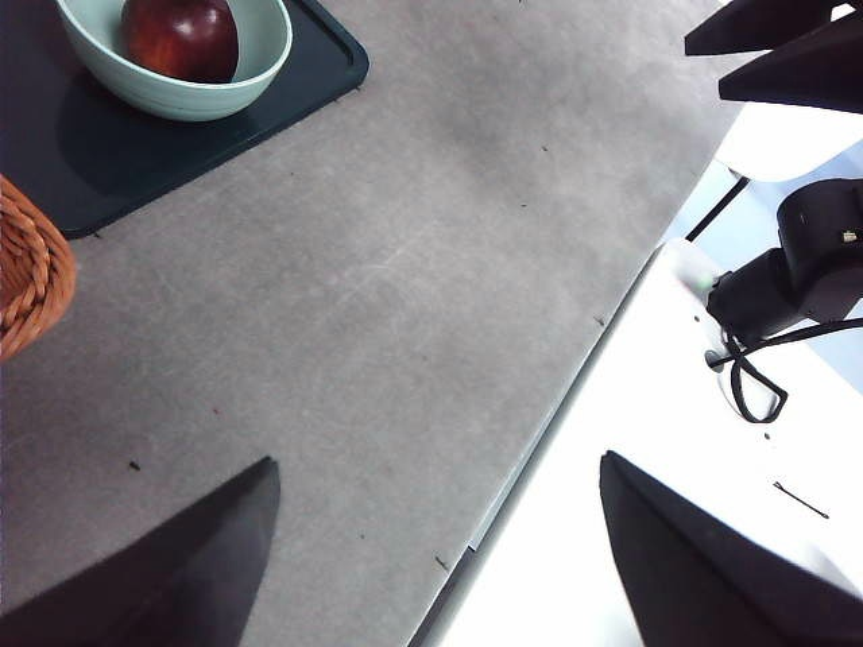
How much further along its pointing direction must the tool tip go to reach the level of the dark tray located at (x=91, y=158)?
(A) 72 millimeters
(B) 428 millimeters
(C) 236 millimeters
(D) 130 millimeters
C
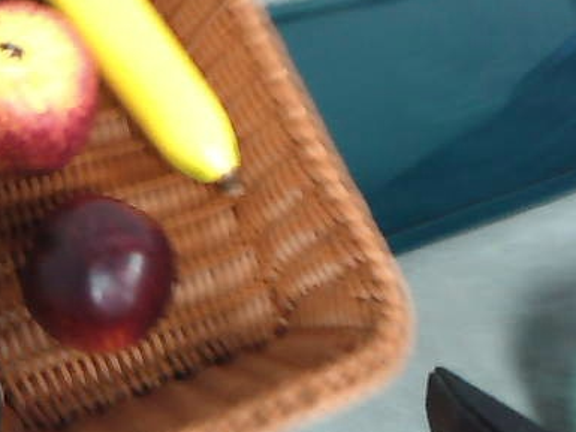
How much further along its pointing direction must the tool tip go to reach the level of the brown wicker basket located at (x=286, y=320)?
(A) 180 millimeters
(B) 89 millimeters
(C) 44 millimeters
A
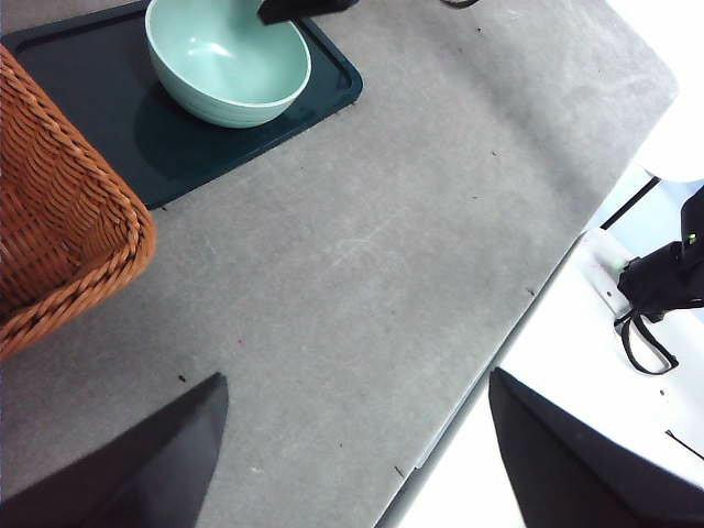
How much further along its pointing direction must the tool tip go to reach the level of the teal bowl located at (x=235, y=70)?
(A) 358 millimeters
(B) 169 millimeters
A
